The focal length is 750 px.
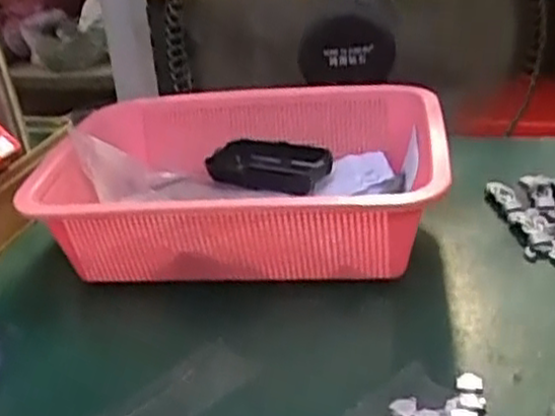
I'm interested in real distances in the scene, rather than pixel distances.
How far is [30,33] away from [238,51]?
3.813 ft

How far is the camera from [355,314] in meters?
0.510

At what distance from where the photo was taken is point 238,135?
2.180 feet

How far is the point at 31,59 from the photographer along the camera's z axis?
6.160 ft

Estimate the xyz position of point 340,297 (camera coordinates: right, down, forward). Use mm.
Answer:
(44, 63, 530)

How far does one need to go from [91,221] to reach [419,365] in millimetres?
234

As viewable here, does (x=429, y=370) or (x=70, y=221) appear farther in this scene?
(x=70, y=221)

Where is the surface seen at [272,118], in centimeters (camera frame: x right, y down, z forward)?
(-0.4, -7.9, 66.3)

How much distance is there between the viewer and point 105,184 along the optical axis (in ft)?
2.025

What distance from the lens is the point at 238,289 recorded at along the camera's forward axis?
1.788ft

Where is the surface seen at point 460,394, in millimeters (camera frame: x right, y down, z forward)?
(102, 104, 423)

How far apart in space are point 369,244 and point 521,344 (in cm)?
11.1

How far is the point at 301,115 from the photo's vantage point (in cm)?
65.4

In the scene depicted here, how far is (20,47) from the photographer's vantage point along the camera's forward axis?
1866mm

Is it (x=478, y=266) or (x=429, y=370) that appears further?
(x=478, y=266)

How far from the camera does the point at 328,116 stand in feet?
2.116

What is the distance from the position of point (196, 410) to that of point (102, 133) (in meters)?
0.326

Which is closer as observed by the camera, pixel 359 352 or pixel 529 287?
pixel 359 352

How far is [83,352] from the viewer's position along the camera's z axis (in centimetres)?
50.7

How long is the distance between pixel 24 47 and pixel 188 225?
153.6cm

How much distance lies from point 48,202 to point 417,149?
0.278 meters
